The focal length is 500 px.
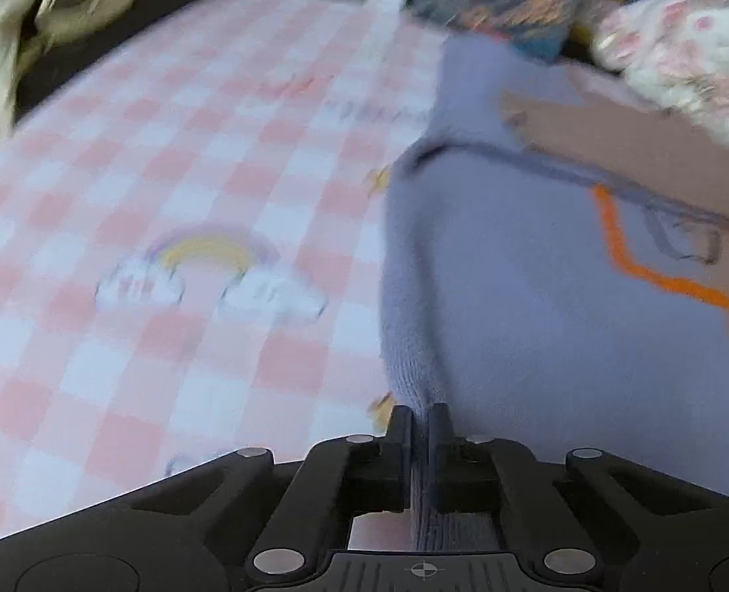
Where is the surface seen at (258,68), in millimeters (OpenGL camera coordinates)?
(-87, 175, -353)

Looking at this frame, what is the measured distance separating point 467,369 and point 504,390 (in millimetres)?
17

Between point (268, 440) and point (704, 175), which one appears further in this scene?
point (704, 175)

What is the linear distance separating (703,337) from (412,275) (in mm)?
167

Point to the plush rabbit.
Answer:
[698,64]

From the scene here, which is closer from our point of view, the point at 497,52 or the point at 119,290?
the point at 119,290

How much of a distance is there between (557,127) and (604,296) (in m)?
0.153

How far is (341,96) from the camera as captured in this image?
0.340m

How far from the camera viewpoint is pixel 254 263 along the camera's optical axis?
0.745 ft

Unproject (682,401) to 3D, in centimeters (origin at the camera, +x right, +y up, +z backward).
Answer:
(14.5, -5.0, -19.1)

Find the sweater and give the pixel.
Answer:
(558, 317)

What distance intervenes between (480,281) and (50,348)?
197mm

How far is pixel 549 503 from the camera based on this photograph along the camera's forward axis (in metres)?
0.072

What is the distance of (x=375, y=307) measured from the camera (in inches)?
8.66

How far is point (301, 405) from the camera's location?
0.185m

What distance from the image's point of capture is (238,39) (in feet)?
1.274

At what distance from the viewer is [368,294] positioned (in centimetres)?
22.4

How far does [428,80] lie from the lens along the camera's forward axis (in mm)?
380

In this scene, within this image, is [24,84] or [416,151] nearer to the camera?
[416,151]
